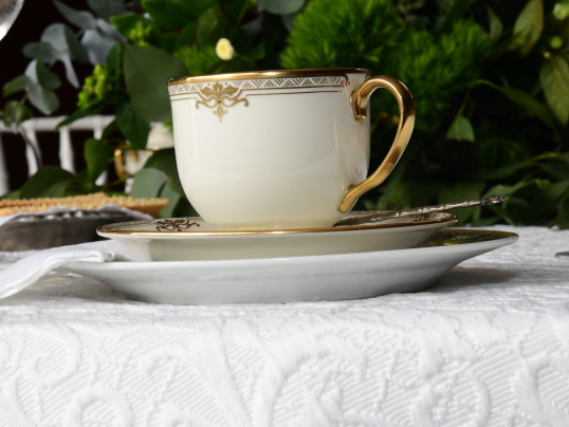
**Could a parallel gripper set to 0.06 metres close around the white teacup near (281,145)?
A) No B) Yes**
A

**What is the maximum extent of the white teacup near (281,145)?
A) 0.11 metres B) 0.16 metres C) 0.07 metres**
A

**What is the longest measurement of the white saucer near (295,274)?
A) 0.35 metres B) 0.10 metres C) 0.19 metres D) 0.67 metres**
C

**the depth at the silver spoon?
A) 0.46 metres B) 0.72 metres**
B

